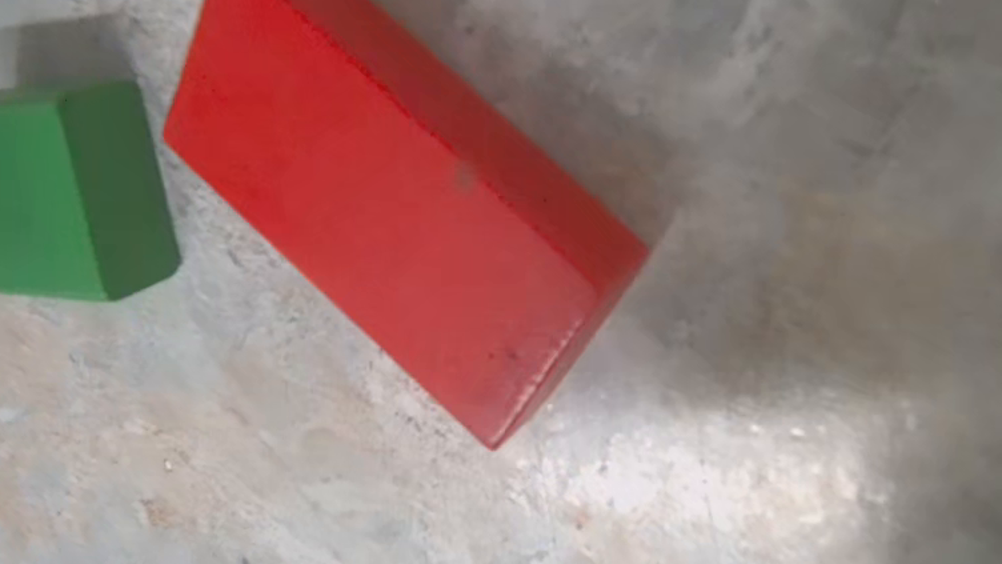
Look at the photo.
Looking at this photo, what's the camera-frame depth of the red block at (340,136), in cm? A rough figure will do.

roughly 11 centimetres

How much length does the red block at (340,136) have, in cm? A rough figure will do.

roughly 6 centimetres

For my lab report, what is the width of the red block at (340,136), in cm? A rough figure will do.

roughly 3 centimetres

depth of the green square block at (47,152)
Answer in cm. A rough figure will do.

roughly 13 centimetres

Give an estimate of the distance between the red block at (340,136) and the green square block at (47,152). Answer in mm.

roughly 55 millimetres

